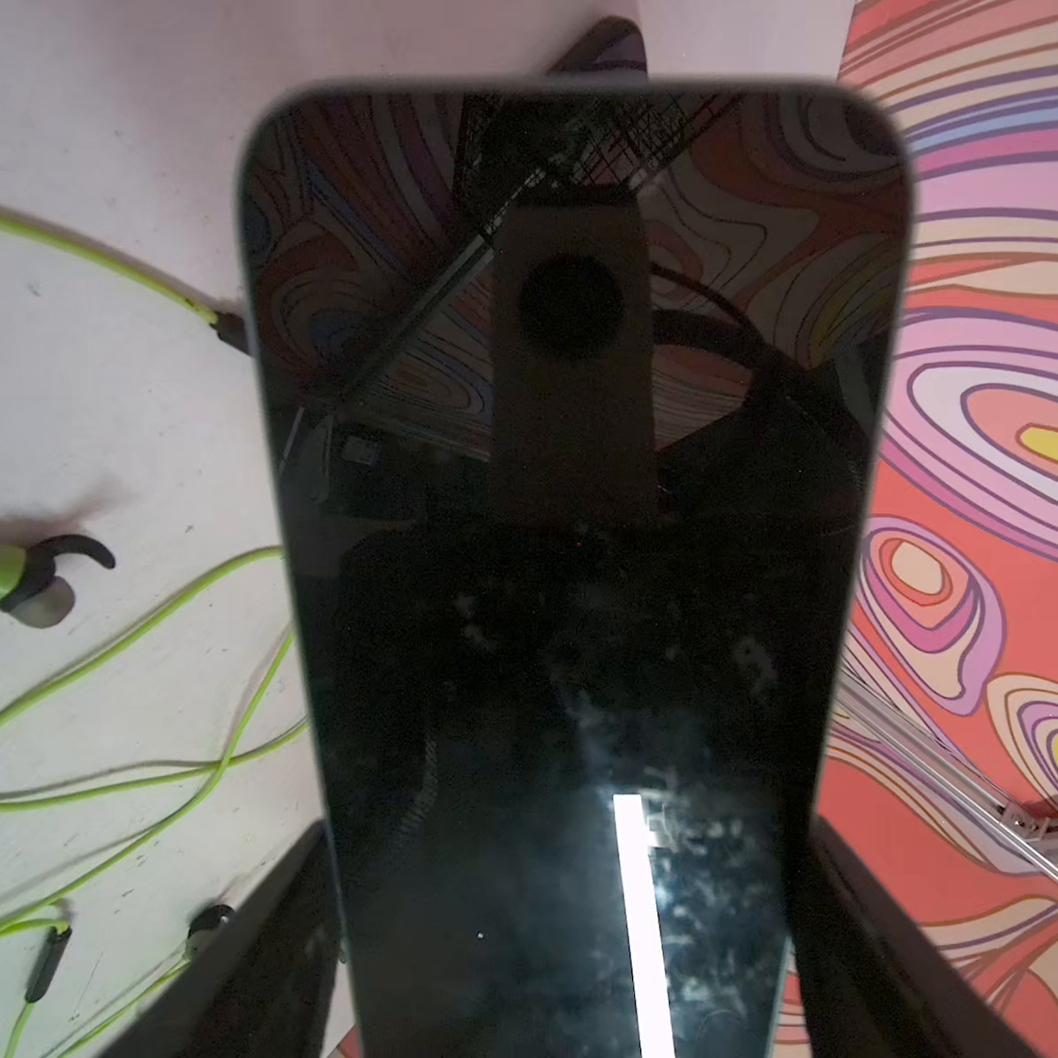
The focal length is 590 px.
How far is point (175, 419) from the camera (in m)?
0.154
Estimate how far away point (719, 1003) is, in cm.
9.6
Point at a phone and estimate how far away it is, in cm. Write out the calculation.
Position in the image: (561, 747)
Opposite edges: (287, 566), (852, 571)
Size in pixels = √((852 - 287)² + (571 - 566)²) = 565 px
Real size ≈ 7.0 cm
Distance from the camera = focal length × real size / size in pixels = 590 × 7.0 / 565 = 7.3 cm
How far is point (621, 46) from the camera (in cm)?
18.2
